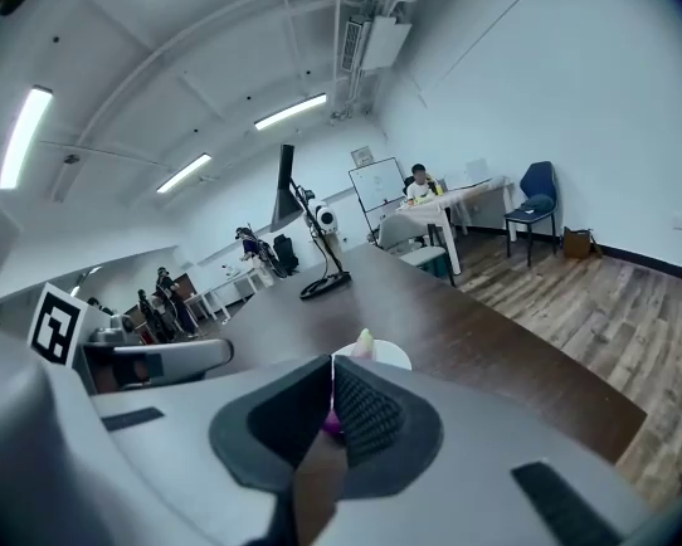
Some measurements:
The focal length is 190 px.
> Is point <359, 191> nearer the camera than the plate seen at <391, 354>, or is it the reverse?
plate seen at <391, 354>
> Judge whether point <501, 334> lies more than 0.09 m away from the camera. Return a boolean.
true
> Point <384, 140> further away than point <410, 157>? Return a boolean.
true
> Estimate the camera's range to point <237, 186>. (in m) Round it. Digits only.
3.7
